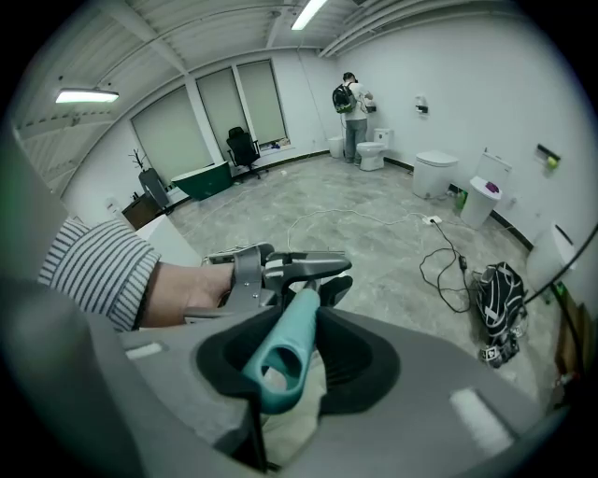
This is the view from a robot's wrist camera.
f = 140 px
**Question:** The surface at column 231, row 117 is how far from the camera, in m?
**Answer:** 2.42 m.

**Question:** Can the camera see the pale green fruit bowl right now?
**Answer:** No.

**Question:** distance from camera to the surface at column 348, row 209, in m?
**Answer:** 1.40 m.

